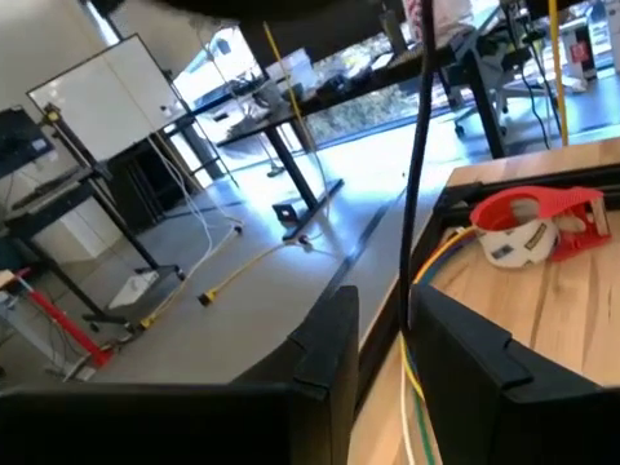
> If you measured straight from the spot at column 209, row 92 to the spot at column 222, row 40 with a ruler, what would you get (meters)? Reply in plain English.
That's roughly 0.51 m.
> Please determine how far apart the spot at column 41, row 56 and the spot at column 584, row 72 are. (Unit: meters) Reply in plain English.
They're about 4.21 m apart.
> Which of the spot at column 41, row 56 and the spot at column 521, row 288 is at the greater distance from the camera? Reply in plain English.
The spot at column 41, row 56 is farther.
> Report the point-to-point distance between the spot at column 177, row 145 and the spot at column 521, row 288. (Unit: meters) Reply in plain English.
About 4.34 m apart.
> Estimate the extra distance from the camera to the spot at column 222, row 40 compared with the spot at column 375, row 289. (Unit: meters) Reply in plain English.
Roughly 1.66 m.
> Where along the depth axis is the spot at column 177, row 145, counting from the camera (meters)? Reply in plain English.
Maybe 4.36 m.
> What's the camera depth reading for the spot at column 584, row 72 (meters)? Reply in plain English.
Somewhere near 2.57 m.
